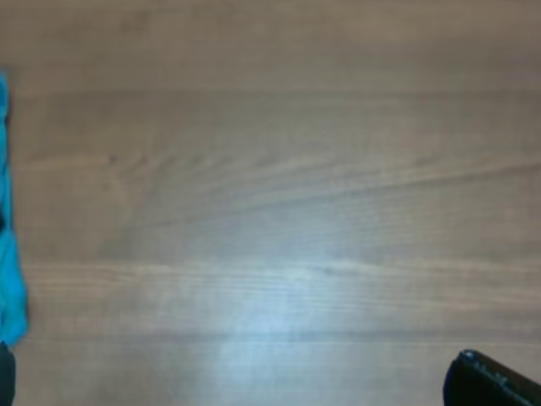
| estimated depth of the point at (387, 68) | 0.588 metres |
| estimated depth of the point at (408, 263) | 0.499 metres |
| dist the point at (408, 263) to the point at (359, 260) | 0.054 metres |
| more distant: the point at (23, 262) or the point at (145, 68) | The point at (145, 68) |
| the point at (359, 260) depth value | 0.492 metres |
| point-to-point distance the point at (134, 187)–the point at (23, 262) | 0.135 metres |
